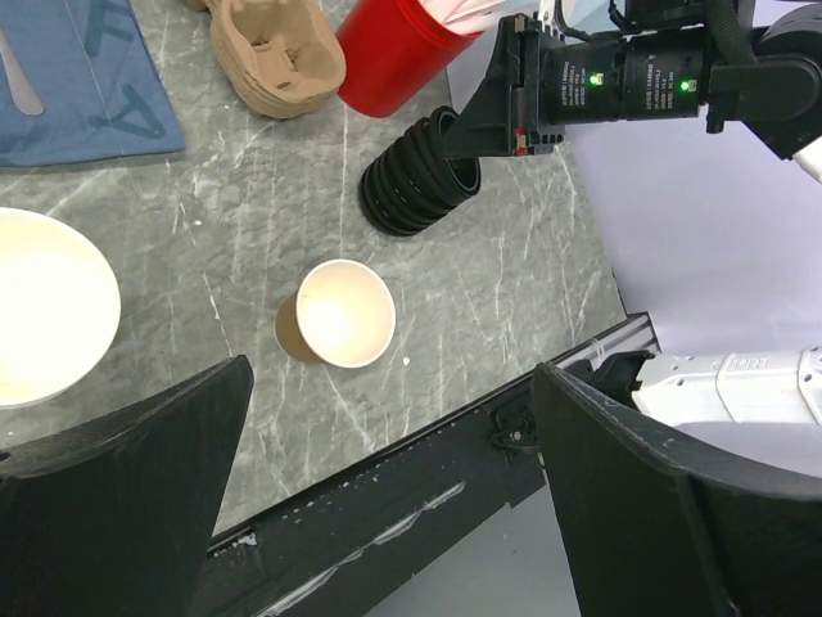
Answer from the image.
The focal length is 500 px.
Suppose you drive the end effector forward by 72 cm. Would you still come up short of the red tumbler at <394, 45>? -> no
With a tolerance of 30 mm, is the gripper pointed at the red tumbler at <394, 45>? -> no
